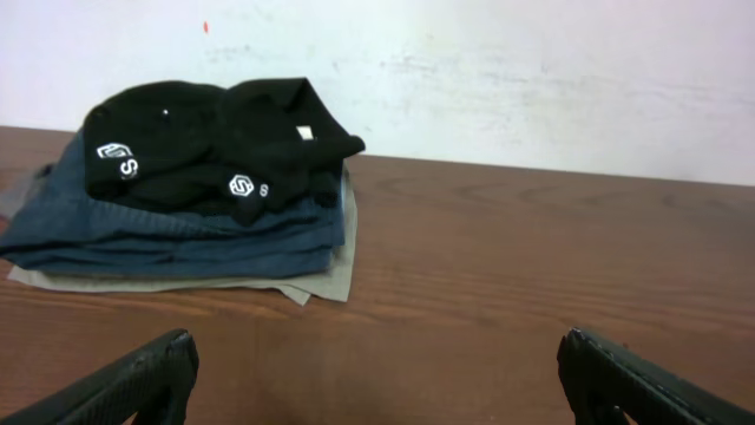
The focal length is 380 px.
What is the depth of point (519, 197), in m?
0.546
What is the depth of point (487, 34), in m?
0.527
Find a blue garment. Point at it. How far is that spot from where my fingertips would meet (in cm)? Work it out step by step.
Where the fingertips would meet: pixel (375, 349), depth ~ 9.5 cm
Blue garment: pixel (79, 235), depth ~ 28.3 cm
Forward = object depth - fingertip depth = 28.3 - 9.5 = 18.8 cm
Right of the fingertips ~ -22.3 cm
Down from the fingertips ~ -1.7 cm
Distance = sqrt(forward**2 + right**2 + down**2) = sqrt(18.8**2 + (-22.3)**2 + (-1.7)**2) = 29.2 cm
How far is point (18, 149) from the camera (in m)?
0.516
